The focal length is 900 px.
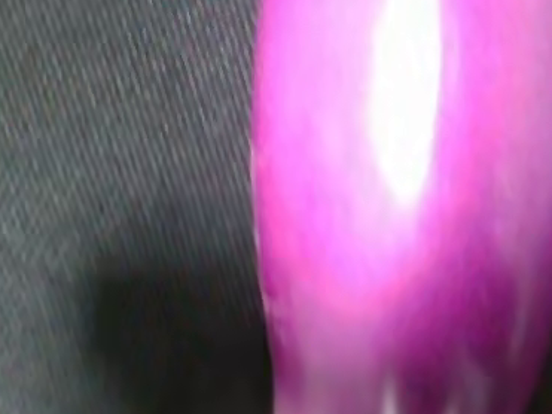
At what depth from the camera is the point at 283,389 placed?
149 millimetres

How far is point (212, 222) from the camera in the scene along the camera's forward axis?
0.573 ft

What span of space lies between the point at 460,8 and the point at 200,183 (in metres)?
0.067

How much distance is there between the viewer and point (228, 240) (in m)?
0.174

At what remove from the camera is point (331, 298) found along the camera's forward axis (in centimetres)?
13.7

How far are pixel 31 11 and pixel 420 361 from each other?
9.3 cm

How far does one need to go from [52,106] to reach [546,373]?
0.349 feet

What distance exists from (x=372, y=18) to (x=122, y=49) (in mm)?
58

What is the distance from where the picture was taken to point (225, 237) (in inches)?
6.87

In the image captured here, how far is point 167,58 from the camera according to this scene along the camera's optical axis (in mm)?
167

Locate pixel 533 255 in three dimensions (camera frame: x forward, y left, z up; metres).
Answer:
(0.136, -0.037, -0.007)

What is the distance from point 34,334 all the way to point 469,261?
9.2 centimetres

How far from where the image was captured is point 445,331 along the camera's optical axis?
136 millimetres

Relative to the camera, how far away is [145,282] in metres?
0.176

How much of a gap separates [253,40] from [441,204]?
5.3 centimetres

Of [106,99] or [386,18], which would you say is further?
[106,99]

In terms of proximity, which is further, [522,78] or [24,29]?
[24,29]

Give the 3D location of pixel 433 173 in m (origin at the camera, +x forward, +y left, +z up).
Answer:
(0.129, -0.022, 0.005)

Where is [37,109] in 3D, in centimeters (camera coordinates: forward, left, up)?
(16.9, 4.5, 1.8)

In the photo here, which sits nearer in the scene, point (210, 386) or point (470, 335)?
point (470, 335)

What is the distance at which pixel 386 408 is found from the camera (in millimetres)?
140
